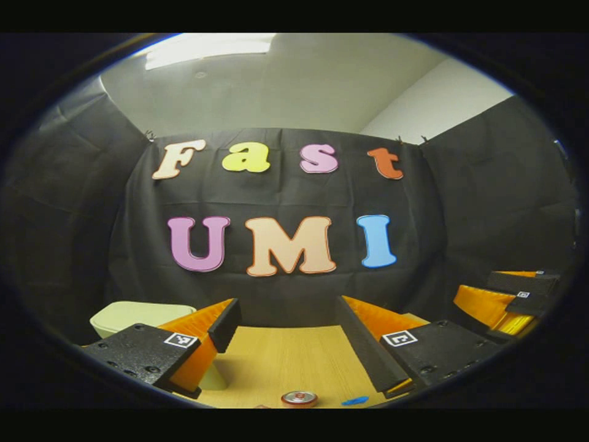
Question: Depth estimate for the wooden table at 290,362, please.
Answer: 461 mm

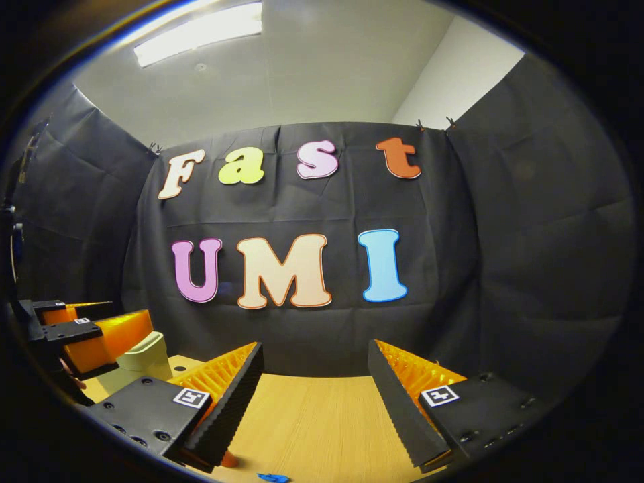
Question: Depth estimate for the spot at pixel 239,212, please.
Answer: 878 mm

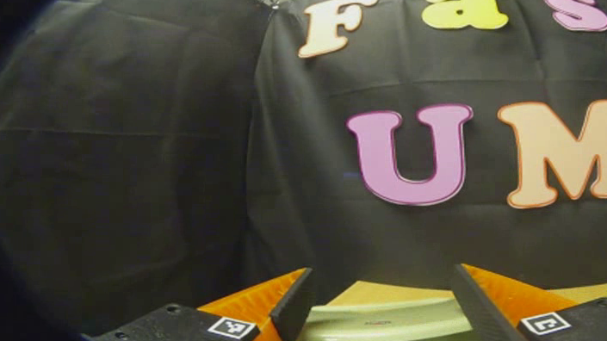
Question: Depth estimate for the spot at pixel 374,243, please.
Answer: 704 mm

